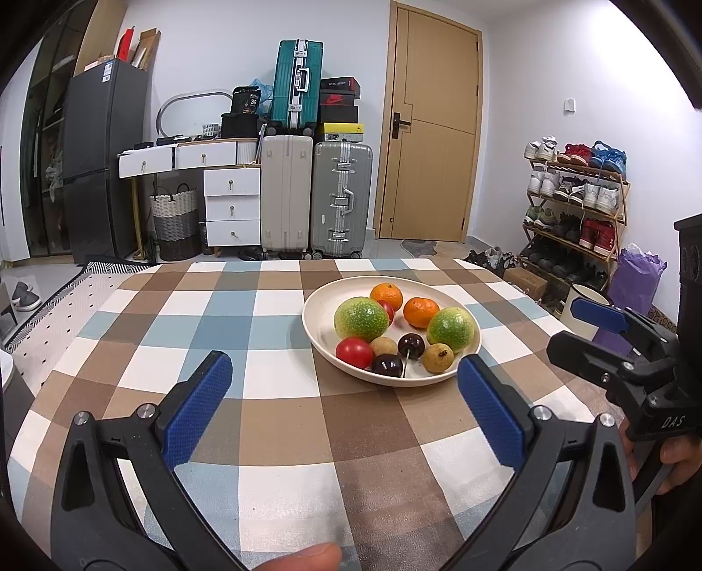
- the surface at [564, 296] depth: 3.8 ft.
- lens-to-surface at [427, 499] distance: 0.4 ft.
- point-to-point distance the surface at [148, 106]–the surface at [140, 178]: 2.3 ft.
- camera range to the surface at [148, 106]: 4.5 ft.
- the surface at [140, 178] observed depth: 4.4 ft.
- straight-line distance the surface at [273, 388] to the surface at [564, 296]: 5.3 ft.
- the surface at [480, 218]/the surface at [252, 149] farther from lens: The surface at [480, 218].
